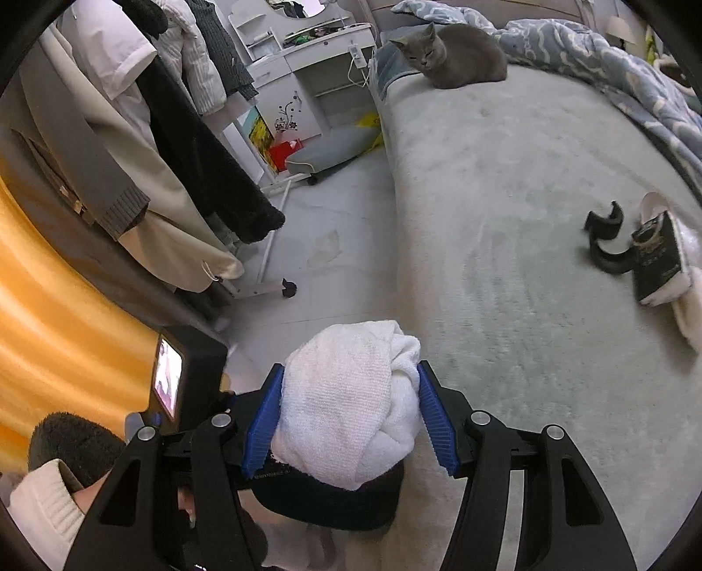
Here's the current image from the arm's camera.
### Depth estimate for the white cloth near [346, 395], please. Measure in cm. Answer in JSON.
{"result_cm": 9.0}

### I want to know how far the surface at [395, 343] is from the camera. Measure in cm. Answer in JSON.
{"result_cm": 11.0}

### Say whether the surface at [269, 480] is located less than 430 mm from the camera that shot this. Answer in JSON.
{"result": true}

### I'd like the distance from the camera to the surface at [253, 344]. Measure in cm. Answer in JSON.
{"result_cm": 79.3}

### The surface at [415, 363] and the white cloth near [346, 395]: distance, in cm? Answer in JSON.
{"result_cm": 3.7}

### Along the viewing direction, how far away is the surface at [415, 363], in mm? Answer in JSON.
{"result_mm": 112}

